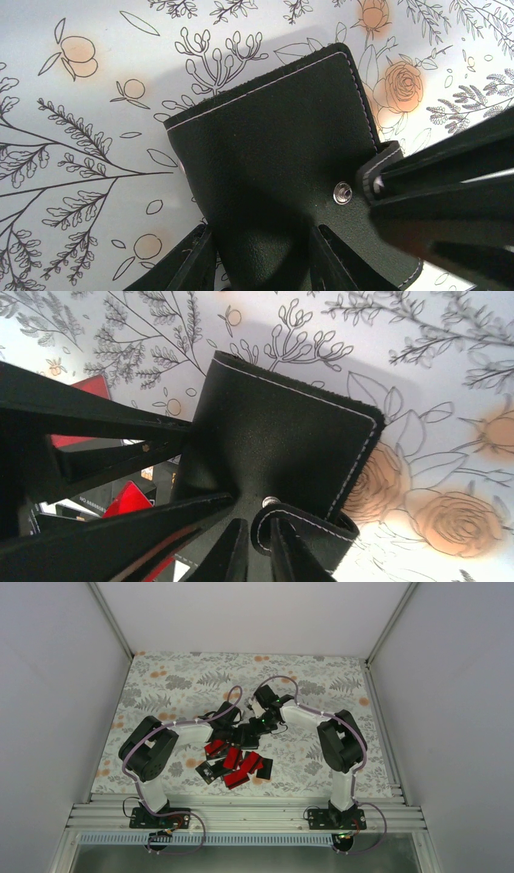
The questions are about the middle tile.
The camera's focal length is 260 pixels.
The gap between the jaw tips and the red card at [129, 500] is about 105mm.
